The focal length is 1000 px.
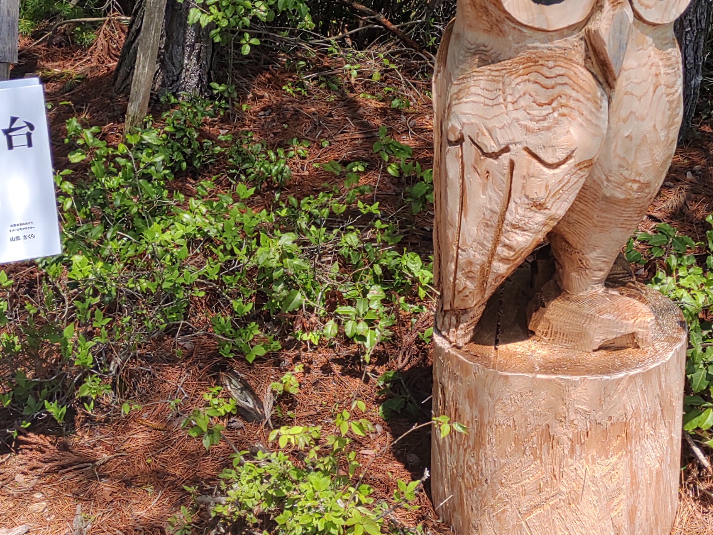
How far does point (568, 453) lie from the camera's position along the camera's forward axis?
2.98 meters

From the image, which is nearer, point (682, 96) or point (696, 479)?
point (682, 96)

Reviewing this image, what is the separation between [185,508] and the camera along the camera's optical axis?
10.5 ft

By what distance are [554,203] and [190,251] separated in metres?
1.85

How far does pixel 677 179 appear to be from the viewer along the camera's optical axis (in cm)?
516

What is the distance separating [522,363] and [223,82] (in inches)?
132

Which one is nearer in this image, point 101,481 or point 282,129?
point 101,481

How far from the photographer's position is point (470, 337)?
10.3 feet

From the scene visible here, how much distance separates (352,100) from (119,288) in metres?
2.37

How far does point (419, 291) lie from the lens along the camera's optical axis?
4.10 meters

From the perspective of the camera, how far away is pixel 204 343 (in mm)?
4068

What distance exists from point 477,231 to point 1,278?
6.66ft

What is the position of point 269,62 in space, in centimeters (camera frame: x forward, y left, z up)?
(613, 54, 128)

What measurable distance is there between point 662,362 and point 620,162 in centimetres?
64

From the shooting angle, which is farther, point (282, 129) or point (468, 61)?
point (282, 129)

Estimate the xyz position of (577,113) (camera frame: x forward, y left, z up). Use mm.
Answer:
(2659, -591, 416)

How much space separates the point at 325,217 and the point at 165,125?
107 centimetres

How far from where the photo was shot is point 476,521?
3.20 m

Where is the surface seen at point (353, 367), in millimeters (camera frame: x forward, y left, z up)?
(4018, 12, -392)

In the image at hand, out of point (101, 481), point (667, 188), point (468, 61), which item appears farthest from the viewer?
point (667, 188)

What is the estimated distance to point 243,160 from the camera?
16.2ft

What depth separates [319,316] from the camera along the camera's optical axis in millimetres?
3935

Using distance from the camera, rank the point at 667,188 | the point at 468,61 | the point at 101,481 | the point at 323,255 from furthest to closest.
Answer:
the point at 667,188 > the point at 323,255 > the point at 101,481 > the point at 468,61
